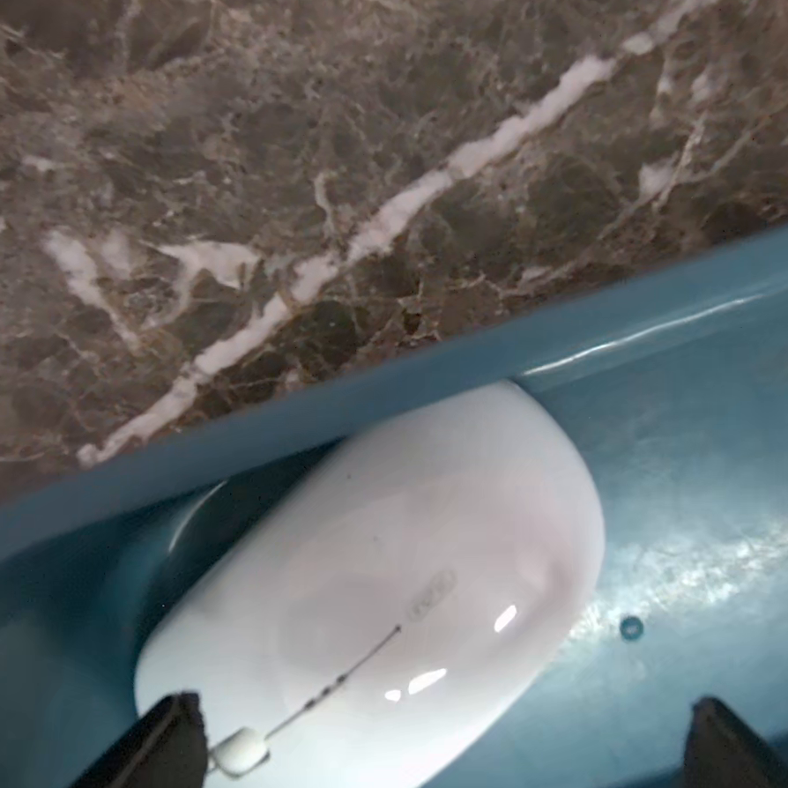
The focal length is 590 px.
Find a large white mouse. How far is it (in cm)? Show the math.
Position in the image: (402, 594)
Opposite edges: (276, 507), (487, 726)
Size in pixels = √((487 − 276)² + (726 − 507)²) = 304 px
Physical size ≈ 5.6 cm
Distance = focal length × physical size ÷ size in pixels = 590 × 5.6 ÷ 304 = 10.9 cm
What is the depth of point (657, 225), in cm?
13.0
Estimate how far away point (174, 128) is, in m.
0.123
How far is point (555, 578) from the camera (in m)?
0.111
